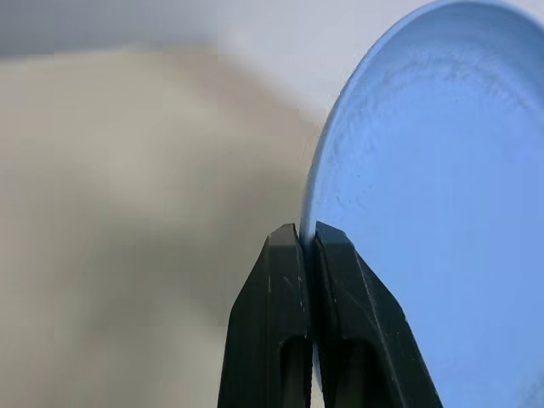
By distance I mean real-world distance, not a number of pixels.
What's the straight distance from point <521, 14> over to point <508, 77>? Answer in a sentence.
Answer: The 3D distance between point <521, 14> and point <508, 77> comes to 2.7 centimetres.
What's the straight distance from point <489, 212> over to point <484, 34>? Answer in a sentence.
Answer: The 3D distance between point <489, 212> and point <484, 34> comes to 7.7 centimetres.
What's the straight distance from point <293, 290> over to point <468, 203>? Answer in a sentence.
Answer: The 3D distance between point <293, 290> and point <468, 203> comes to 11.5 centimetres.
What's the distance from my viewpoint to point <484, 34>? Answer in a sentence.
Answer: Seen from the camera, point <484, 34> lies at a depth of 13.9 centimetres.
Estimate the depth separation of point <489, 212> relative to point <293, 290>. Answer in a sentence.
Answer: Along the optical axis, point <489, 212> lies beyond point <293, 290> by 8.5 centimetres.
